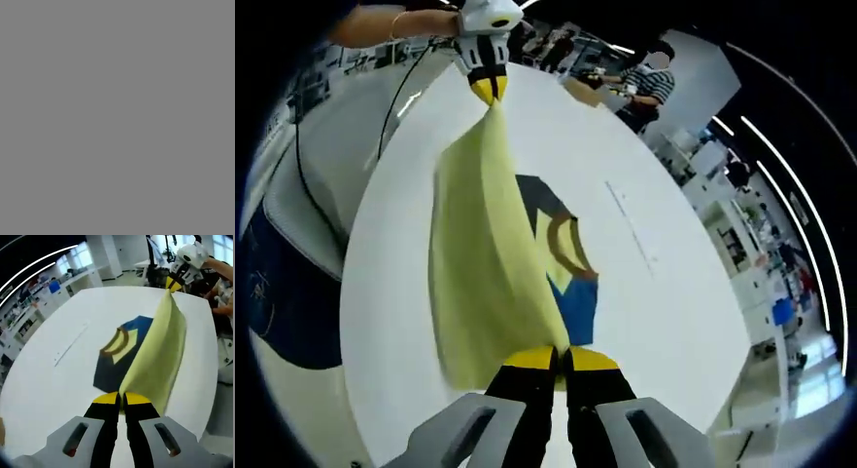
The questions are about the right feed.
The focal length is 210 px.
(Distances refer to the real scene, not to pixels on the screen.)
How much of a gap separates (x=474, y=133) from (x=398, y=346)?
0.957 ft

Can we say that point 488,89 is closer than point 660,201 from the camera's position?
Yes

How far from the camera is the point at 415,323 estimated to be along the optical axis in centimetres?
19.1

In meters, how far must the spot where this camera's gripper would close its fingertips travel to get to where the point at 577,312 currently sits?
0.163

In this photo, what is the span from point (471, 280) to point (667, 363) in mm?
356

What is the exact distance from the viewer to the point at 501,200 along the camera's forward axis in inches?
6.74

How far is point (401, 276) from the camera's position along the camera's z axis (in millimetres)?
209

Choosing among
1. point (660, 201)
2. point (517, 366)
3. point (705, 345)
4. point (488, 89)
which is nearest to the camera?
point (517, 366)

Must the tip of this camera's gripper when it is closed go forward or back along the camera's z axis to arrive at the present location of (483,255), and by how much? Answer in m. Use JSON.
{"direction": "forward", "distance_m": 0.043}

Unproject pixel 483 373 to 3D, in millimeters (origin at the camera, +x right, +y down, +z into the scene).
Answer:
(-69, 116, 162)

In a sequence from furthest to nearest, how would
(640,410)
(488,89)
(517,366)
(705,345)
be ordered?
(705,345) → (488,89) → (517,366) → (640,410)

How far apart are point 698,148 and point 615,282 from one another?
8.309 ft

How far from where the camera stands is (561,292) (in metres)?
0.292

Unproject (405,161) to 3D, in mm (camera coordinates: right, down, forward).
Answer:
(-293, -173, 295)

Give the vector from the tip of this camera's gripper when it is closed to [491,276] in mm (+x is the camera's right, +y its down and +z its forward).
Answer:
(-63, -34, 31)

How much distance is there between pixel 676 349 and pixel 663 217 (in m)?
0.417

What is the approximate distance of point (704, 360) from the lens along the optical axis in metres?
0.342

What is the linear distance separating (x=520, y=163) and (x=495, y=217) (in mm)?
297

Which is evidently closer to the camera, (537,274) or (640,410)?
(640,410)

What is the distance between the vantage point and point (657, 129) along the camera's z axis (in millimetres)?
2225

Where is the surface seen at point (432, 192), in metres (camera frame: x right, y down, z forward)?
(-0.204, -0.095, 0.289)

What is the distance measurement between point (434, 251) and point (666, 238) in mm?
559

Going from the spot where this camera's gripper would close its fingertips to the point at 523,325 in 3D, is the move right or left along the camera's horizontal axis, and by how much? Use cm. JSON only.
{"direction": "left", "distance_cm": 3.3}

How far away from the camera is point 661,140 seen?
93.63 inches

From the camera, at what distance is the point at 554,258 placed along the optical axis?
31.9 centimetres

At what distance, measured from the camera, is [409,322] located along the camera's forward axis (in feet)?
0.615

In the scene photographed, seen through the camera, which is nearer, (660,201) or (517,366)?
(517,366)
